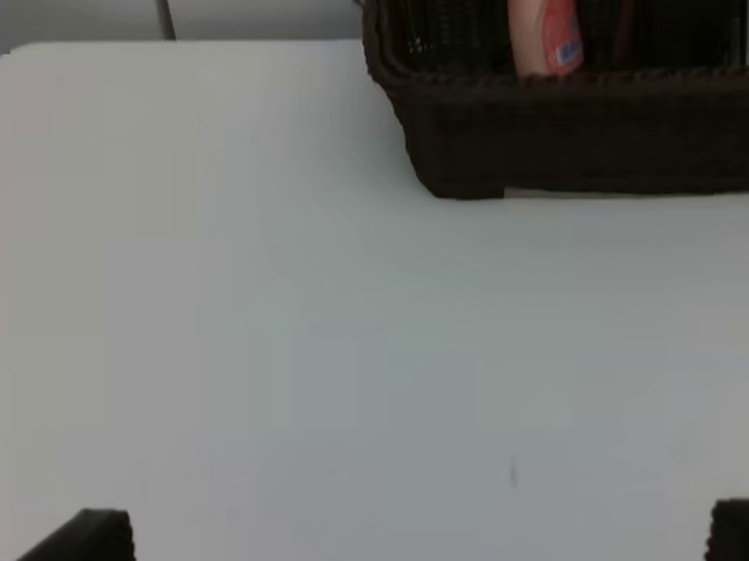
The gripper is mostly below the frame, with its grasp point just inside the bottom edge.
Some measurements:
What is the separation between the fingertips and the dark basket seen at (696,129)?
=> 0.426 metres
